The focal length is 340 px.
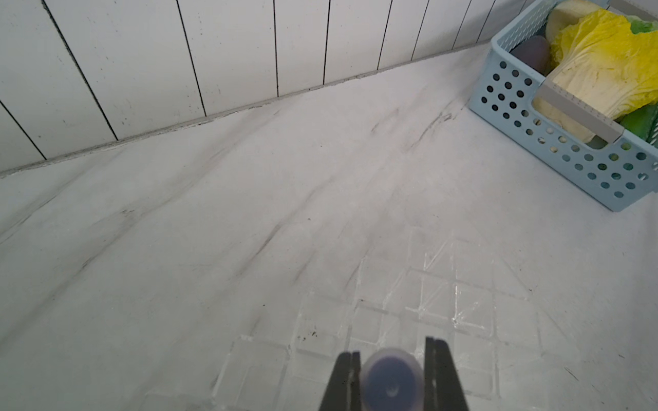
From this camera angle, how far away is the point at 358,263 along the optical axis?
273 millimetres

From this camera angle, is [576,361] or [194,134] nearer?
[576,361]

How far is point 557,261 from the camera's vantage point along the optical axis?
0.29 m

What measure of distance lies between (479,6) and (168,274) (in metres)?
0.46

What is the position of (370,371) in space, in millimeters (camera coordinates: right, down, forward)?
(10, 36, 85)

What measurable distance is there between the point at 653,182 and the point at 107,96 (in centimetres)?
47.4

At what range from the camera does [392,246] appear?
0.28 metres

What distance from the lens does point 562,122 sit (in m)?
0.30

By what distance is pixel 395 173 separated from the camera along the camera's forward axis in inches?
12.52

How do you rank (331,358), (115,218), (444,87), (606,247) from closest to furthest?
(331,358) → (115,218) → (606,247) → (444,87)

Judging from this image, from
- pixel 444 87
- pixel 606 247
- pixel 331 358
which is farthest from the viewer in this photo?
pixel 444 87

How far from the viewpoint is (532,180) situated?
331 mm

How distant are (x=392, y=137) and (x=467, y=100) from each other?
0.12 m

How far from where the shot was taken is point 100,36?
263 millimetres

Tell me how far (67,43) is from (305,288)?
0.23 metres

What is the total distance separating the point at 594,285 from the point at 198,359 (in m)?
0.31

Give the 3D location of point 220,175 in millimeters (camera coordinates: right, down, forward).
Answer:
(-88, -25, 299)

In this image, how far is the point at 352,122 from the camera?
34.4 cm

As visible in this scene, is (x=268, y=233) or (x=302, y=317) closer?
(x=302, y=317)

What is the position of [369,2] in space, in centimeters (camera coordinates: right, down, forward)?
(4.4, -20.0, 34.5)

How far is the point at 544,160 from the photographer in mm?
339

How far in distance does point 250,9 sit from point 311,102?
9.7 cm
